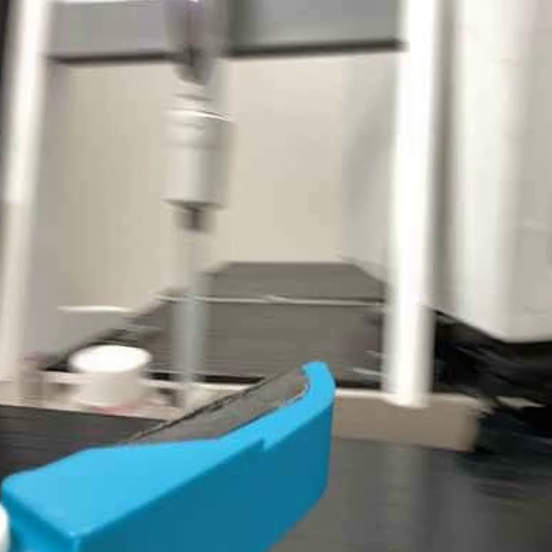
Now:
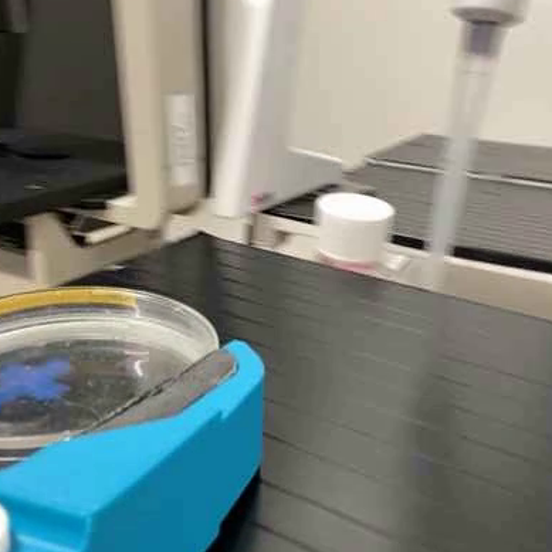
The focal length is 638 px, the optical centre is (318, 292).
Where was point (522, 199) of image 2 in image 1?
[286, 319]
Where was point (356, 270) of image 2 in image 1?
[118, 412]
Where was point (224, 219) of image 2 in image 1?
[0, 383]
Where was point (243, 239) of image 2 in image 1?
[20, 398]
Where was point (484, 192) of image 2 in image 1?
[256, 316]
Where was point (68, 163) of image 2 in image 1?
out of view
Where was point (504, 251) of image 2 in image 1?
[252, 372]
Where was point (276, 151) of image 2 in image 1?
[48, 315]
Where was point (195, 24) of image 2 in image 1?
out of view
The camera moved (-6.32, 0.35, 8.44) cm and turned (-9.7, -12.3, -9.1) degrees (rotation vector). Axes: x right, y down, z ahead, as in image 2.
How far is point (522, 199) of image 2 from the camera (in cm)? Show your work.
Same point in image 1: (286, 319)
Lens distortion: small
Corrected for the turn = (286, 319) rotated by (9.7, 12.3, 9.1) degrees = (429, 216)
Parallax in x = 429 - 522 = -93 px
Pixels from centre = 429 - 318 = 111 px
Depth = (focal length * move right - pixels from centre * move ahead) / parallax = (638 * (-6.32) - 111 * 8.44) / (-93) = (-4032.16 - 936.84) / (-93) = -4969 / (-93) = 53.4 cm
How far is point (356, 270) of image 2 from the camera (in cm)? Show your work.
Same point in image 1: (118, 412)
Lens distortion: small
Corrected for the turn = (118, 412) rotated by (9.7, 12.3, 9.1) degrees = (255, 279)
Parallax in x = 255 - 356 = -101 px
Pixels from centre = 255 - 318 = -63 px
Depth = (focal length * move right - pixels from centre * move ahead) / parallax = (638 * (-6.32) - (-63) * 8.44) / (-101) = (-4032.16 - (-531.72)) / (-101) = -3500.44 / (-101) = 34.7 cm
